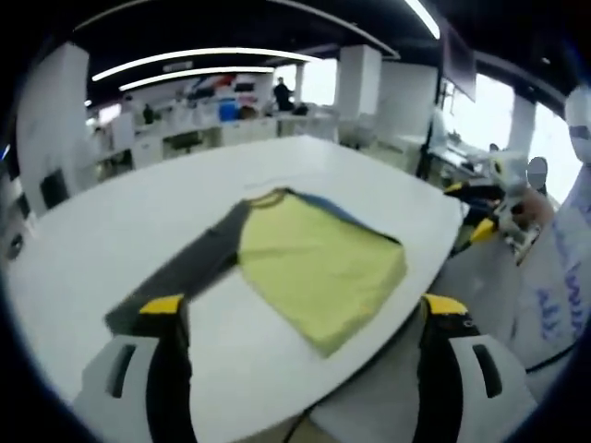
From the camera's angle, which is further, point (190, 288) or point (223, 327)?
point (190, 288)

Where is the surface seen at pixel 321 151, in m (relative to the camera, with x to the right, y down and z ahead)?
(0.110, -0.352, 1.040)

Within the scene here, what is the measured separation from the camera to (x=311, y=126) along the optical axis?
8.164ft

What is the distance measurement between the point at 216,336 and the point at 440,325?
11.11 inches

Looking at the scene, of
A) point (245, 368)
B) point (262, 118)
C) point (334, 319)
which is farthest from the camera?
point (262, 118)

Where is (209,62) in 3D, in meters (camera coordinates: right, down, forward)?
(-2.846, -4.712, 4.133)

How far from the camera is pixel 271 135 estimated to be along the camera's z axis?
255.0cm

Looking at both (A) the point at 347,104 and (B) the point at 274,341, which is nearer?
(B) the point at 274,341

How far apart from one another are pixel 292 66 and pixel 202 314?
695.7cm

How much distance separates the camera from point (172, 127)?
1.810 meters

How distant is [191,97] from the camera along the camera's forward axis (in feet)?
14.969

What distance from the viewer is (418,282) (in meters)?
0.331

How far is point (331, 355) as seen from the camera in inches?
8.69

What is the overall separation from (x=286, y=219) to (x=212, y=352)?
0.341 metres

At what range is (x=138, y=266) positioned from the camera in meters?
0.304

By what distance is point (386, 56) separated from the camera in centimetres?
348.2

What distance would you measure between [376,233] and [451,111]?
1767 millimetres

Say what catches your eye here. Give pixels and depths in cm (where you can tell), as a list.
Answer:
- table [111, 221]
- shirt [314, 263]: 36.5 cm
